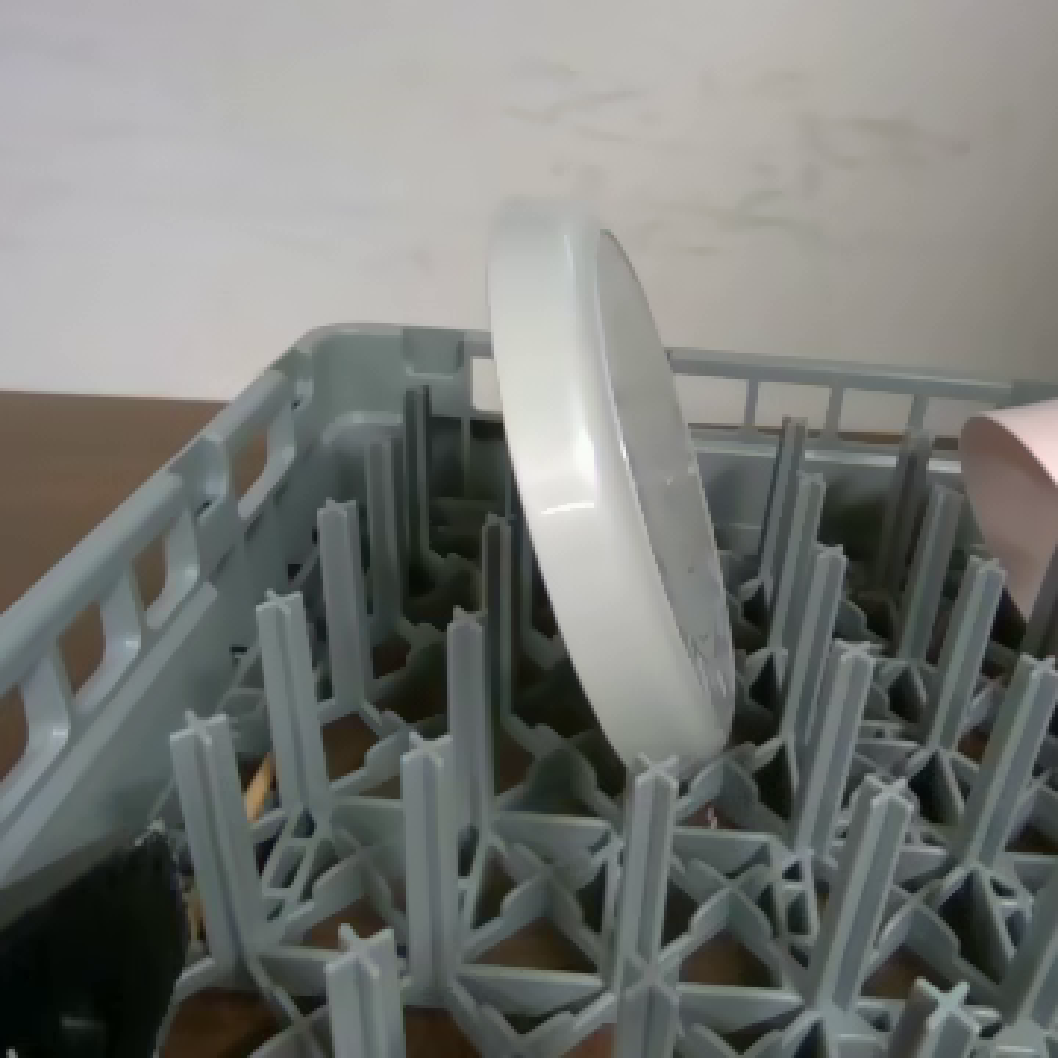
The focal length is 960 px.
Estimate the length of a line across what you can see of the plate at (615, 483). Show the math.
Actual size ≈ 15.0 cm
Edge pixels: (539, 202), (677, 755)
Size in pixels = √((677 - 539)² + (755 - 202)²) = 570 px
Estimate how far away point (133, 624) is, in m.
0.28
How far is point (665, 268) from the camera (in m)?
0.58
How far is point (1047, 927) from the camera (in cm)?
24.4
